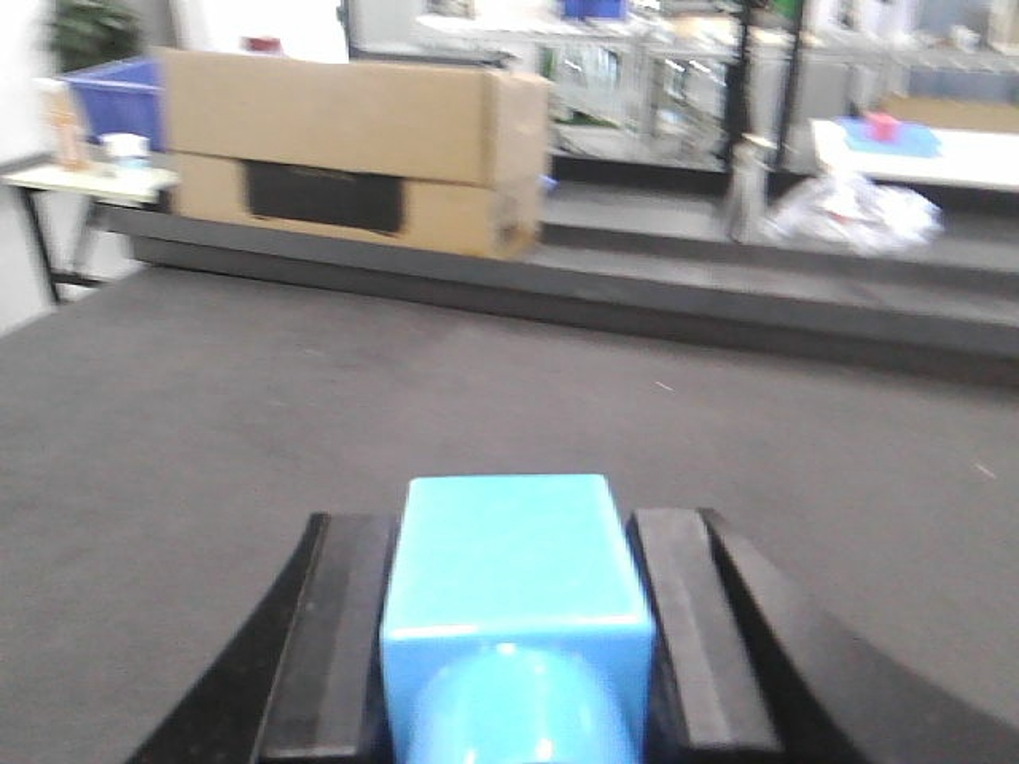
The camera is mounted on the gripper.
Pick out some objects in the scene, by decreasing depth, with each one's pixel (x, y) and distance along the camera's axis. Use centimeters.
- clear plastic bag: [860, 214], 145.6 cm
- cardboard box: [433, 158], 95.4 cm

